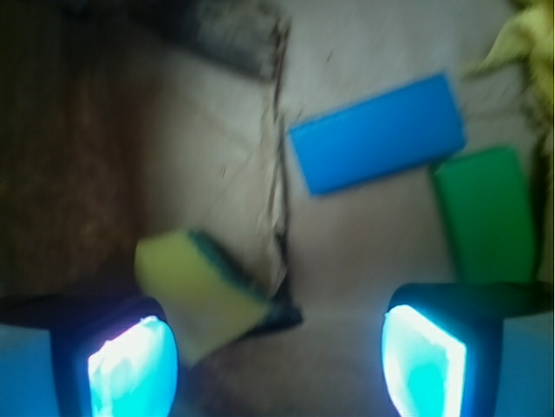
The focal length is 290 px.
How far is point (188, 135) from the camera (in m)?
0.136
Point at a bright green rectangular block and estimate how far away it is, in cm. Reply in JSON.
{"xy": [482, 190], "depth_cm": 10.2}
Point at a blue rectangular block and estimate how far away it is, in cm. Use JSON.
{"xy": [401, 129], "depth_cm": 10.3}
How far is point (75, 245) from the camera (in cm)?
13.2
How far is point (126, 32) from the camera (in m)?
0.131
